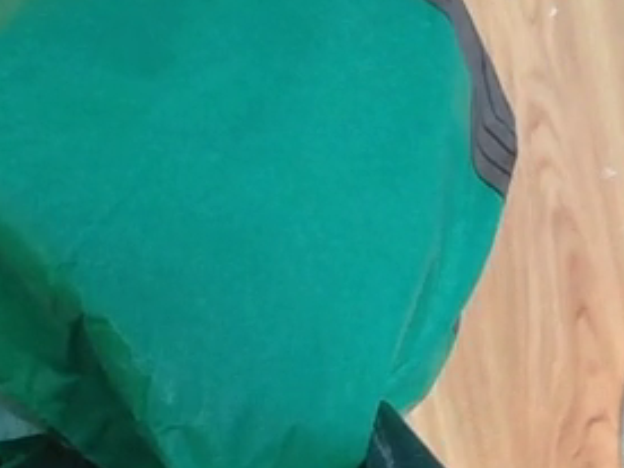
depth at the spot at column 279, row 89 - 0.125 meters.
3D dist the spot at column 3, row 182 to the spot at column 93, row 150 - 0.011 meters.
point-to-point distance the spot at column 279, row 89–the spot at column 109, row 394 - 0.046 meters.
